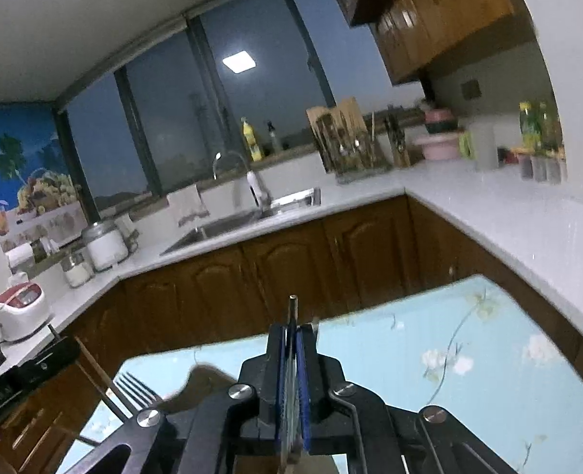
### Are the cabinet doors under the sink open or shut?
They are shut.

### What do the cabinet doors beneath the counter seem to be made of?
They seem to be made of dark brown wood.

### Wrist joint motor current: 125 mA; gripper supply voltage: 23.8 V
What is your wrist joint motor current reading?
125 mA

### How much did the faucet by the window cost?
I can't tell from the photo.

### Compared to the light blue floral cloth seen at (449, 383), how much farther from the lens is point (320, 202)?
0.90 m

